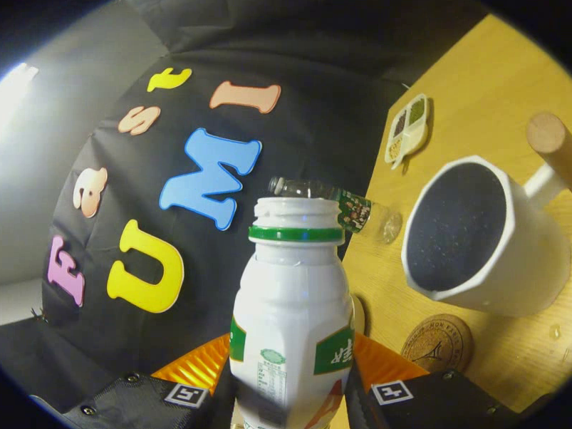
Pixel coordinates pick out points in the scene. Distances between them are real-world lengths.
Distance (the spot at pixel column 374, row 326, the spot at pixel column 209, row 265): 0.560 meters
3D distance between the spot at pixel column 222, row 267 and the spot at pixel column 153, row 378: 0.669 meters
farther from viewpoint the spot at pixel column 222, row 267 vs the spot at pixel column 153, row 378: the spot at pixel column 222, row 267
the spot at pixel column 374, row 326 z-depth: 0.290 meters
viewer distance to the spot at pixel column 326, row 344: 0.077 meters
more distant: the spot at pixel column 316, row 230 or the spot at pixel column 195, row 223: the spot at pixel column 195, row 223
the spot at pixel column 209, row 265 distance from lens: 0.705 meters
